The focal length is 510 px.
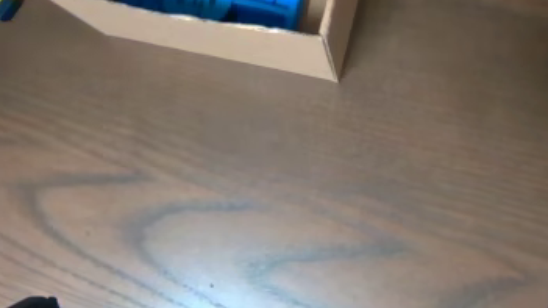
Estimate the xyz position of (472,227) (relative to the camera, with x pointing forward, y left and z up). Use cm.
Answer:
(34.3, -13.7, -5.0)

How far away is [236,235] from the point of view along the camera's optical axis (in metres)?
0.37

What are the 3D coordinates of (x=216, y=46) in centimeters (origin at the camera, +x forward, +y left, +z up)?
(35.2, 4.0, 7.5)

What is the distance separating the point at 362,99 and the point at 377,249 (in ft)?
0.35

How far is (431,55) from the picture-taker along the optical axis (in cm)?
36.0

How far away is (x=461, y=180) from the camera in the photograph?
0.35 meters

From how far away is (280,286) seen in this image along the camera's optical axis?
1.191 feet

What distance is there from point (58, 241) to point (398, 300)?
0.26m

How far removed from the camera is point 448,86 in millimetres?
356

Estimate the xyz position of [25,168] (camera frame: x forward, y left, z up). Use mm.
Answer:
(411, 197, -11)

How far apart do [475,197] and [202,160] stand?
199 millimetres

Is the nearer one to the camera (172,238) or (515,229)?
(515,229)

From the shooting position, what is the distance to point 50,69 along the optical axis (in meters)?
0.42

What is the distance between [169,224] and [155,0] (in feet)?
0.55

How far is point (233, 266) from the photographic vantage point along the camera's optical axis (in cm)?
37.1

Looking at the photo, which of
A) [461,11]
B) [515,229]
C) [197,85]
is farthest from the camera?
[197,85]

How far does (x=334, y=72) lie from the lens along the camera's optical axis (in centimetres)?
34.9

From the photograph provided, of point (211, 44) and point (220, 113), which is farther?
point (220, 113)

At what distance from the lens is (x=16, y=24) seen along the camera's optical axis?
1.401 feet

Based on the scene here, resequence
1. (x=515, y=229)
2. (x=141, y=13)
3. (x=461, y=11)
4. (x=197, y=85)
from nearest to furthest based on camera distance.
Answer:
1. (x=141, y=13)
2. (x=515, y=229)
3. (x=461, y=11)
4. (x=197, y=85)

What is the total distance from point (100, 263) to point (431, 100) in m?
0.27

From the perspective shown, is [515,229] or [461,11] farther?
[461,11]

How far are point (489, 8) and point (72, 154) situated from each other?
0.33 meters
